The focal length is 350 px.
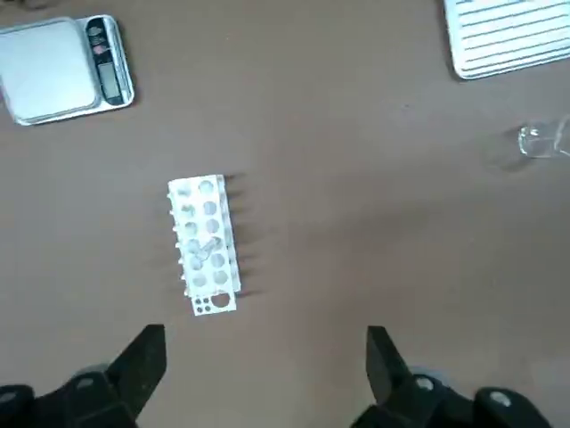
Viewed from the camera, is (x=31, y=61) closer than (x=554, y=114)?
Yes

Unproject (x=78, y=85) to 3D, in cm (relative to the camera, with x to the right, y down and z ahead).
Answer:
(-34.6, -22.3, 57.0)

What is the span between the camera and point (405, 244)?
666mm

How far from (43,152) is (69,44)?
7.52 inches

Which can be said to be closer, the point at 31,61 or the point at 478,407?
the point at 478,407

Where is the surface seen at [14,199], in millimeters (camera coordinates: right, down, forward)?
(-491, -35, 618)

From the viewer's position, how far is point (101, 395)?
91 mm

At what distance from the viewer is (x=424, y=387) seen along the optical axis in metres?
0.09

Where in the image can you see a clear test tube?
(207,250)

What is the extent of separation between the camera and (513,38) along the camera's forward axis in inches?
24.39

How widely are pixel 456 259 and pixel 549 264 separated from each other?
193 mm

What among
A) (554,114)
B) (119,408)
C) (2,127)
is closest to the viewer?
(119,408)

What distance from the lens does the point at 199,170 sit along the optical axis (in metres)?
0.63

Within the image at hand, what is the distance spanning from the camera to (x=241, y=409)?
0.70 metres

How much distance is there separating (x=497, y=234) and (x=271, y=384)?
53.7 cm

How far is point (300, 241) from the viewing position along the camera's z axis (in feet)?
2.15

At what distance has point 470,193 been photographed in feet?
2.16

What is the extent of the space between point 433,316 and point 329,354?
0.722 ft
